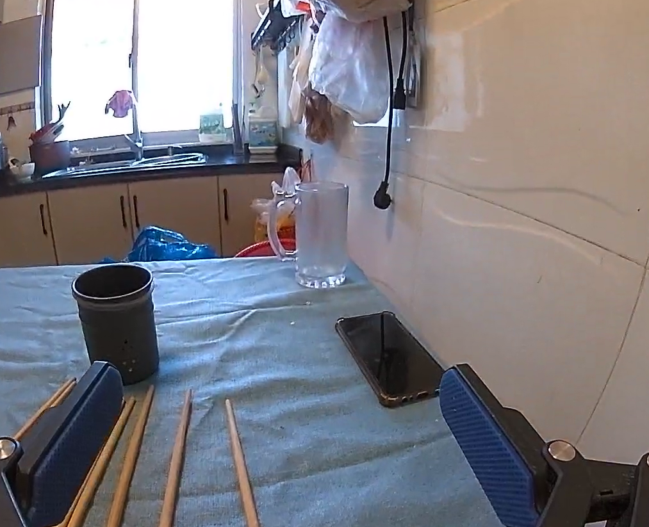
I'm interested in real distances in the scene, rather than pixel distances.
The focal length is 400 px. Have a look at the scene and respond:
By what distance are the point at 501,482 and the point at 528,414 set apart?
46.3 centimetres

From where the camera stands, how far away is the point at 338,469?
27.5cm

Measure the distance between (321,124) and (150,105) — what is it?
1260mm

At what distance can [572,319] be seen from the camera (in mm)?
380

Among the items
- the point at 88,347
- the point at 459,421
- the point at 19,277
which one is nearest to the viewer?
the point at 459,421

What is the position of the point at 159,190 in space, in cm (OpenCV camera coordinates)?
(-65.1, -29.1, 145.1)

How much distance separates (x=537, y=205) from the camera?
0.427 meters

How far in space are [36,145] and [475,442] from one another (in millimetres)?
2087

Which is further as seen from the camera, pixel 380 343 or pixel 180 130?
pixel 180 130

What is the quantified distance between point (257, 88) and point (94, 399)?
1.952m

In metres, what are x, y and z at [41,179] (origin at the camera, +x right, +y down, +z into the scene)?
(-1.198, -0.357, 1.334)

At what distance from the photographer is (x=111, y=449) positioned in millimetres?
259

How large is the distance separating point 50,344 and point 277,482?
12.83 inches

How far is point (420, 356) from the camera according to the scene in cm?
41.3

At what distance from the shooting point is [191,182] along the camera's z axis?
1.481m

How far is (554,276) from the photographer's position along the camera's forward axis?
1.335ft

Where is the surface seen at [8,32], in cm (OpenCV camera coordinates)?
(-170.4, -128.9, 135.3)

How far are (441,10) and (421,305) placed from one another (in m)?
0.529

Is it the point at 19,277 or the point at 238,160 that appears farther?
the point at 238,160

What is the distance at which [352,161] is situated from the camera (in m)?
1.013

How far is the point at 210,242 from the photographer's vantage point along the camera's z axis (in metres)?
1.574

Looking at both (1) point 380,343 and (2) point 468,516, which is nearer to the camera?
(2) point 468,516

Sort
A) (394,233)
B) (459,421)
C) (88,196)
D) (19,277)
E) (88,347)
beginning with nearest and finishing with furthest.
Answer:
(459,421)
(88,347)
(19,277)
(394,233)
(88,196)
